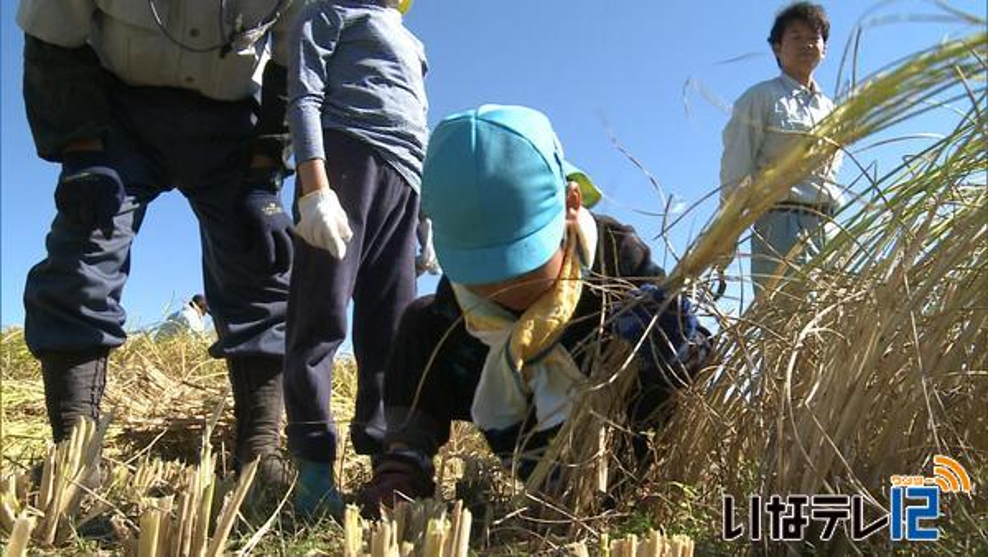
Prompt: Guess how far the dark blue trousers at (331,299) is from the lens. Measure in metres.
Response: ~2.472m.

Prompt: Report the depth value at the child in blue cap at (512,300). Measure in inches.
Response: ~92.8in.

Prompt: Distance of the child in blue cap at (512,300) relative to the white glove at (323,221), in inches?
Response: ~13.9in.

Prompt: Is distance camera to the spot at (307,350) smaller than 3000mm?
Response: Yep.

